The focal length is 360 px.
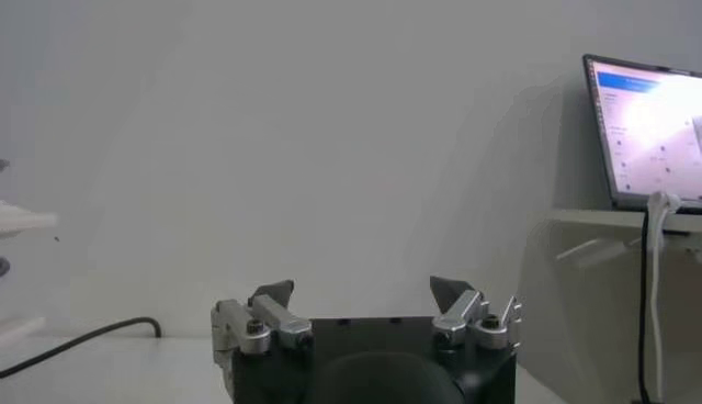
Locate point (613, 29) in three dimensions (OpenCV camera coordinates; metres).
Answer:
(0.440, -0.303, 0.604)

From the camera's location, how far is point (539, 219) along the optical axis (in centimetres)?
58.5

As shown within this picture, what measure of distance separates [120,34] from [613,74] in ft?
2.39

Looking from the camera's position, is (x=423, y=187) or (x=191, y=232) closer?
(x=191, y=232)

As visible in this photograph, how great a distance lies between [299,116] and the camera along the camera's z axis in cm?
52.3

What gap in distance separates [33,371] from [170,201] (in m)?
0.24

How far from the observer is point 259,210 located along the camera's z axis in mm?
518

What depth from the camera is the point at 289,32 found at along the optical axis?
518 mm

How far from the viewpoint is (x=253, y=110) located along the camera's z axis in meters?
0.51

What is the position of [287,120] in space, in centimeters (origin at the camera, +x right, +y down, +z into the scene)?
(-9.5, -12.7, 52.1)

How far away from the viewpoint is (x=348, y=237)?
0.54 metres

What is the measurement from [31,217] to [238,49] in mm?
389

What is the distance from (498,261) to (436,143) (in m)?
0.21

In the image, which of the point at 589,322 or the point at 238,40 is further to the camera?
the point at 589,322

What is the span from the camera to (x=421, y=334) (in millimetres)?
157

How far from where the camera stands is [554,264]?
0.59m

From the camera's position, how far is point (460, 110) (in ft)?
1.84

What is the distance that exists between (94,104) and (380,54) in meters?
0.40

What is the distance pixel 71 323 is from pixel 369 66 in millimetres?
550

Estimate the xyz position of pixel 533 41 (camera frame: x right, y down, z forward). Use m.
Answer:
(0.291, -0.270, 0.580)
